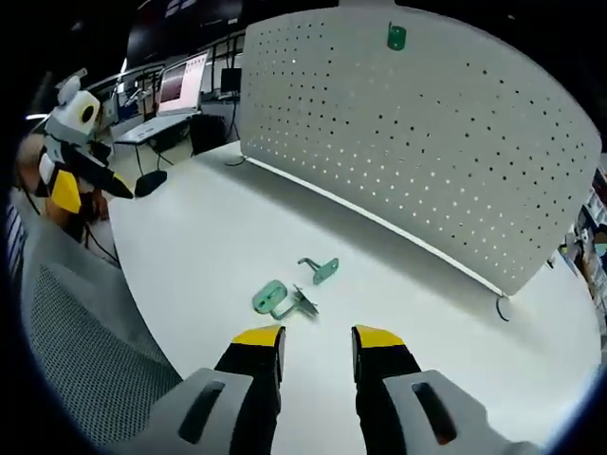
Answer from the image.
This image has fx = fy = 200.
Input: Work out how far the screen near [180, 85] is from the camera's viewpoint. Reply in plain English.
Output: The screen near [180, 85] sits 473mm from the camera.
Input: What depth would a depth sensor at the camera report for the black mouse near [150, 182]? Reply in plain English.
Output: In camera coordinates, the black mouse near [150, 182] has a depth of 344mm.
Input: For this image, determine the depth of the point at [183, 312]. Reply in plain English.
Output: The distance between the camera and the point at [183, 312] comes out to 182mm.
Input: Tell me which of the white perforated mounting plate near [427, 123] and the point at [386, 218] is more distant from the lens. Reply in plain English.
Output: Seen from the camera, of the white perforated mounting plate near [427, 123] and the point at [386, 218] the further one is the point at [386, 218].
Input: Tell me how far into the scene the point at [323, 170] sits, measured from the camera. Reply in plain English.
Output: The z-distance from the camera to the point at [323, 170] is 366mm.
Input: The point at [284, 236] vs the point at [290, 274], which is nearer the lens? Reply in plain English.
Output: Between the point at [290, 274] and the point at [284, 236], the nearer to the camera turns out to be the point at [290, 274].
